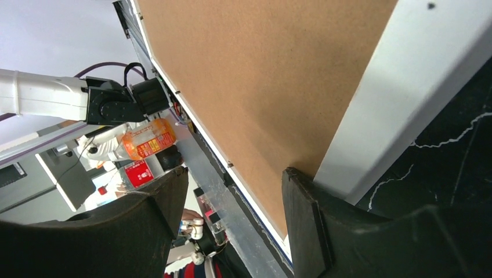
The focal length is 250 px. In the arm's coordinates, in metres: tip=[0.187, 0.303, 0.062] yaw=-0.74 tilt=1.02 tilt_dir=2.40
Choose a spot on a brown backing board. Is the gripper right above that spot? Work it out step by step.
Brown backing board: pixel (263, 59)
Going straight down, the gripper lands at: (275, 149)
Error right in the image ~ -0.018 m
Error up in the image ~ 0.055 m
Image right, in the arm's axes = (cos(yaw), sin(yaw)) = (cos(-0.74), sin(-0.74)) = (0.738, -0.674)
Image up, in the arm's axes = (-sin(yaw), cos(yaw)) = (0.674, 0.738)
Move = error right * image right + error up * image up = -0.018 * (0.738, -0.674) + 0.055 * (0.674, 0.738) = (0.024, 0.053) m
Target = tip + move = (0.187, 0.303) + (0.024, 0.053) = (0.211, 0.356) m
Distance to move = sqrt(0.024**2 + 0.053**2) = 0.058 m
Lined up (within 0.02 m)? 0.058 >= 0.02, so no
